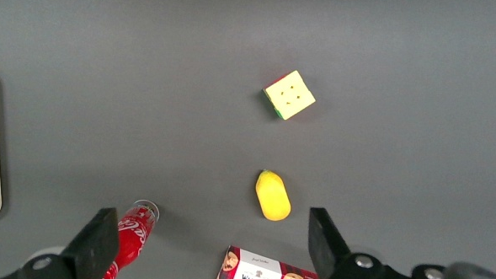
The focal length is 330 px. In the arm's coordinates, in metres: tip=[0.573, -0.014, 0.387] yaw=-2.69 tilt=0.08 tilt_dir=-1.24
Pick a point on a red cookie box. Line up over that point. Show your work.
Red cookie box: pixel (252, 278)
Going straight down, the gripper lands at: (224, 121)
Offset right in the picture: about 0.042 m
Offset up in the picture: about -0.258 m
Picture right, in the arm's axes = (cos(yaw), sin(yaw)) = (cos(-2.69), sin(-2.69)) = (-0.900, -0.436)
Picture up, in the arm's axes = (-sin(yaw), cos(yaw)) = (0.436, -0.900)
Move = offset right * picture right + offset up * picture up = 0.042 * (-0.900, -0.436) + (-0.258) * (0.436, -0.900) = (-0.150, 0.214) m
Goal = tip + move = (0.573, -0.014) + (-0.150, 0.214) = (0.423, 0.200) m
Length of the move = sqrt((-0.150)^2 + 0.214^2) = 0.261 m
Lined up before the move (within 0.02 m)? 0.261 >= 0.02, so no
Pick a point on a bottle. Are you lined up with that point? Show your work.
Bottle: pixel (136, 226)
Going straight down, the gripper lands at: (224, 121)
Offset right in the picture: about -0.131 m
Offset up in the picture: about -0.142 m
Picture right, in the arm's axes = (cos(yaw), sin(yaw)) = (cos(-2.69), sin(-2.69)) = (-0.900, -0.436)
Picture up, in the arm's axes = (-sin(yaw), cos(yaw)) = (0.436, -0.900)
Move = offset right * picture right + offset up * picture up = -0.131 * (-0.900, -0.436) + (-0.142) * (0.436, -0.900) = (0.056, 0.185) m
Goal = tip + move = (0.573, -0.014) + (0.056, 0.185) = (0.629, 0.171) m
Length of the move = sqrt(0.056^2 + 0.185^2) = 0.193 m
Lined up (within 0.02 m)? 0.193 >= 0.02, so no
